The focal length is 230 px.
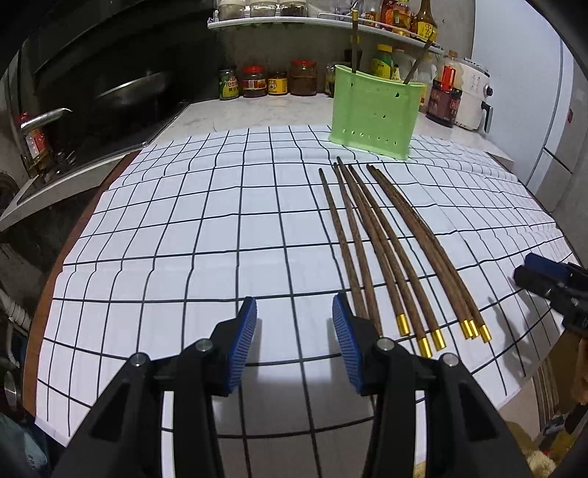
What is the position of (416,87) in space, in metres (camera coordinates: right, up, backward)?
(0.179, 0.233, -0.230)

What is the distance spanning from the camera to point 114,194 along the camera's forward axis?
0.813ft

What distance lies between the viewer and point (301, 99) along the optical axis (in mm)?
601

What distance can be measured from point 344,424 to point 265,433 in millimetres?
46

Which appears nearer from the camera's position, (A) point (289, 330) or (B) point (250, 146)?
(A) point (289, 330)

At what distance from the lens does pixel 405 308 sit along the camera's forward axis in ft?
0.506

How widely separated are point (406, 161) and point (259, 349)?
13.72 inches

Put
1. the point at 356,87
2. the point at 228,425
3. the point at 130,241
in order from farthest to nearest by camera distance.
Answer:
the point at 356,87, the point at 130,241, the point at 228,425

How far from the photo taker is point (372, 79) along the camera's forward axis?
9.74 inches

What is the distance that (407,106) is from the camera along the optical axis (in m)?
0.258

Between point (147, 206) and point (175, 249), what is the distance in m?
0.097

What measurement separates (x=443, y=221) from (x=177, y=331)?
0.938 feet

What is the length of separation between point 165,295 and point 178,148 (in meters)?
0.309

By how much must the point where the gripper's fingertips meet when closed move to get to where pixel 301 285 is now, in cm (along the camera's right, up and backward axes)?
(0.6, 0.7, -3.6)

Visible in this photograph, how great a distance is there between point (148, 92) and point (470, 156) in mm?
851

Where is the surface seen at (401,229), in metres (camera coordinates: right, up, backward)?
(0.110, 0.019, -0.212)

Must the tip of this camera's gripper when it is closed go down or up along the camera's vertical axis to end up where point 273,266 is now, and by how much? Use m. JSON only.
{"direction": "up", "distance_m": 0.020}

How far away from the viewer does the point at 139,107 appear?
42.4 centimetres

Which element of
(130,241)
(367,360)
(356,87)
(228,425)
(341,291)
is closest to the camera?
(367,360)

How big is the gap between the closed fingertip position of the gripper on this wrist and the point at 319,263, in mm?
59

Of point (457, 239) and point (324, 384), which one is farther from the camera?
point (457, 239)

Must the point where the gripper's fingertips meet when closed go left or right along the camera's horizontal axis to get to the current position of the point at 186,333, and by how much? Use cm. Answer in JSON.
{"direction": "left", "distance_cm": 7.4}

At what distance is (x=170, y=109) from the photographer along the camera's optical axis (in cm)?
55.6

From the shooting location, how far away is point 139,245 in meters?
0.188

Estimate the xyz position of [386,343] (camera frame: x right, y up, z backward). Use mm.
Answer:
(35, -36, -76)

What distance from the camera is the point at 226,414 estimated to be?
0.342 feet

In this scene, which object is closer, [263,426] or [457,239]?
[263,426]
